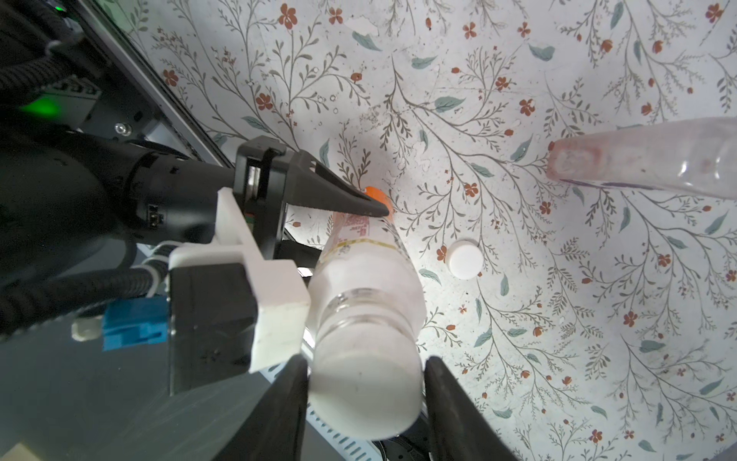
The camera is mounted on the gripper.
Input: To push the purple-label bottle at x=638, y=160 away from the white cap at x=365, y=395, which side of the purple-label bottle at x=638, y=160 does my hand go on, right or left, from the camera's view?
Output: left
Input: If the image were mirrored left-to-right, which side would the purple-label bottle at x=638, y=160 be on relative to the white cap at x=365, y=395, right or left?
Output: left
Input: With only the camera's flash as light, would the white cap at x=365, y=395 receive less flash light than the purple-label bottle at x=638, y=160?
Output: no
